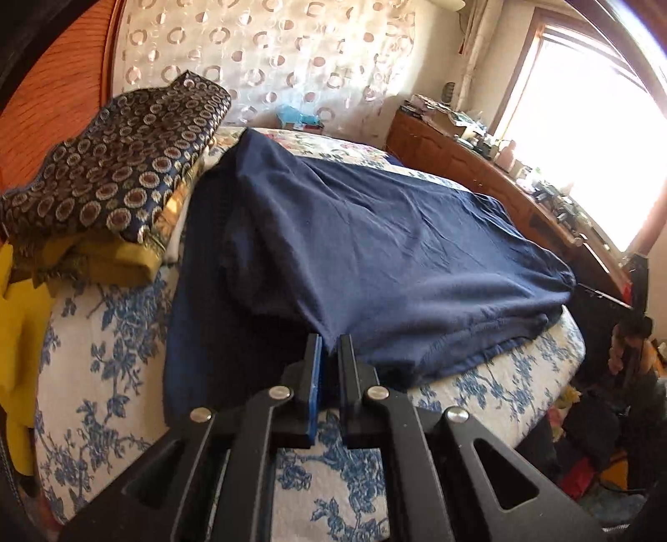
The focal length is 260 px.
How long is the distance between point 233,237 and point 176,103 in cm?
21.9

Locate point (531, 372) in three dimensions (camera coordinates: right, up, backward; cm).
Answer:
(21.6, -10.4, -20.1)

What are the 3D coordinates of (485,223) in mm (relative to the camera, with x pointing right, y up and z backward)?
(265, 91, -379)

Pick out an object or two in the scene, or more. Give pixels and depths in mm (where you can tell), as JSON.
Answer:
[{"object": "window", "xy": [583, 137]}, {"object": "blue-and-white flowered bedspread", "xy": [104, 354]}, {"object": "cluttered wooden counter", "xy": [500, 166], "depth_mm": 1359}, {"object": "small garment", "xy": [375, 250], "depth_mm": 239}]

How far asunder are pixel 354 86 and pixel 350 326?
217.0 cm

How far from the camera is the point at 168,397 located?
0.118 m

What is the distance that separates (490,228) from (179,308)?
0.453 meters

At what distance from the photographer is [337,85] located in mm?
1627

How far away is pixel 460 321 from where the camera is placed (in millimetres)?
190

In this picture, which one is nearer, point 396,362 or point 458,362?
point 396,362

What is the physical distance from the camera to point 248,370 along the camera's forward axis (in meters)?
0.142

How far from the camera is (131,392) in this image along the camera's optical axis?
11.8 centimetres

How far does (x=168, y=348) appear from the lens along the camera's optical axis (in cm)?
13.8

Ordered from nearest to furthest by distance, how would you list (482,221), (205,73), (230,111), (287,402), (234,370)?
(287,402) → (234,370) → (482,221) → (205,73) → (230,111)

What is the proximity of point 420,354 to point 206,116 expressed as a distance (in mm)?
322

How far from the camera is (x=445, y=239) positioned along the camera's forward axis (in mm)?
308

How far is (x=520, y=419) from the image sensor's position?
15.9 cm

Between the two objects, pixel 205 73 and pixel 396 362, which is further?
pixel 205 73
